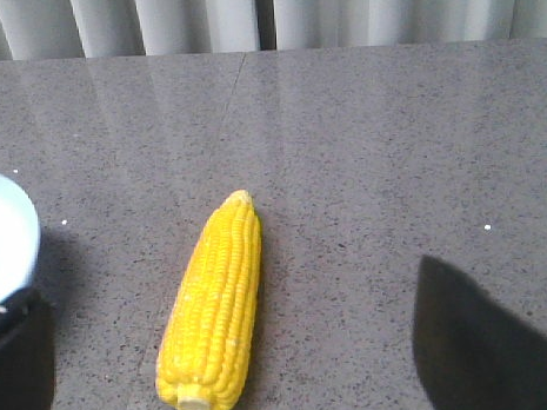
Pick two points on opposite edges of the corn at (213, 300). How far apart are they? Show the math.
Actual size ≈ 4.7 cm
Opposite edges: (177, 292), (254, 311)
Apparent size = sqrt((254 - 177)^2 + (311 - 292)^2) = 79 px
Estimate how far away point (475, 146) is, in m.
0.512
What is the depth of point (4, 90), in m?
0.731
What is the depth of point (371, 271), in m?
0.405
